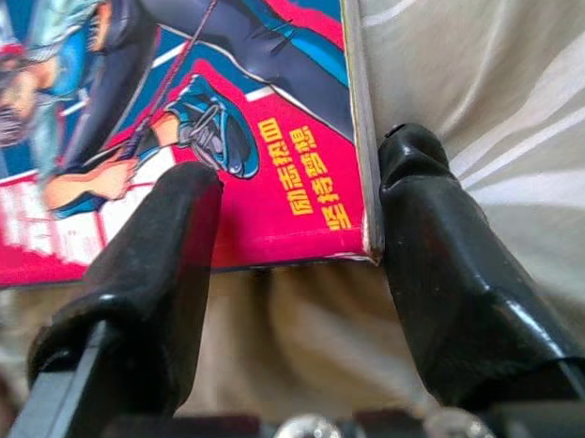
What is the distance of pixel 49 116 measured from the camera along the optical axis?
6.34 inches

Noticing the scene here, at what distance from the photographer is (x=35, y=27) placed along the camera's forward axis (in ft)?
0.56

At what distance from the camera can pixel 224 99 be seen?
4.28 inches

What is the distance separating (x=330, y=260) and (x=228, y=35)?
7.2cm

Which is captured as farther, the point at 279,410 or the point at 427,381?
the point at 279,410

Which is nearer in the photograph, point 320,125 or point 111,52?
point 320,125

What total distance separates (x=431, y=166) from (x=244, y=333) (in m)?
0.07

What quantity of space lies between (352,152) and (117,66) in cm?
10.1

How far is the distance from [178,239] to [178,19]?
0.297ft

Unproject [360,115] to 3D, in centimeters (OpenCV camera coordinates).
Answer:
(1.6, -2.4, 8.9)

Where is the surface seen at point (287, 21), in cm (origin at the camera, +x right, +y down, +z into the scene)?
(-0.1, -5.2, 9.8)

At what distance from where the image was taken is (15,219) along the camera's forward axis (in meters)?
0.17

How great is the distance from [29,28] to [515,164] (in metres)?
0.21

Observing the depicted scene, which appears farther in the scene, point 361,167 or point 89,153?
point 89,153

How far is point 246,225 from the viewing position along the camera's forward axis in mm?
101

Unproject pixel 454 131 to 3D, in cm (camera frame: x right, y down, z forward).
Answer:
(3.8, -2.0, 8.7)

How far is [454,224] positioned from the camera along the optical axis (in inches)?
2.84

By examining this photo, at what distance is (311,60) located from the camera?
95 mm

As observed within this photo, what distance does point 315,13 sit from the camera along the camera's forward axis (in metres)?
0.10

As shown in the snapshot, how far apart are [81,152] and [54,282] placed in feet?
0.18

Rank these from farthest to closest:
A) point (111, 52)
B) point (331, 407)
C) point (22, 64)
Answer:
point (22, 64) > point (111, 52) > point (331, 407)

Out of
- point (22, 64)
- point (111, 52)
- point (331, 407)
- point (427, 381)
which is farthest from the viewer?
point (22, 64)

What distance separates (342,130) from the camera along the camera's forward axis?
0.09 m
